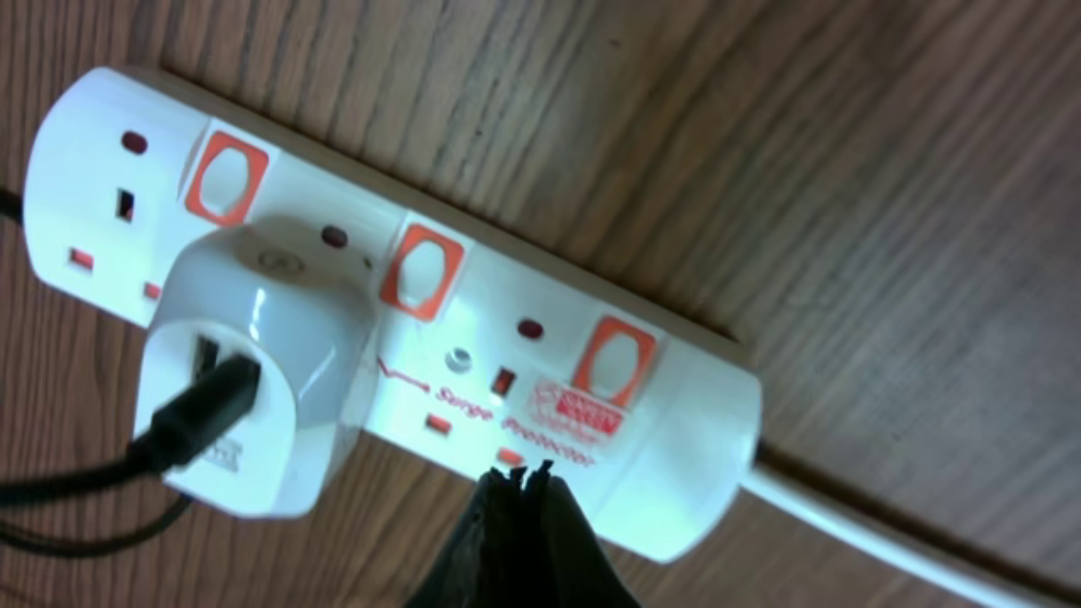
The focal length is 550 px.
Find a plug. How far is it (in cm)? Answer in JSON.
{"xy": [260, 303], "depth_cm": 10.8}
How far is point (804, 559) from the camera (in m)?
0.187
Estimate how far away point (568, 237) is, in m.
0.154
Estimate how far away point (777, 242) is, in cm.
14.7
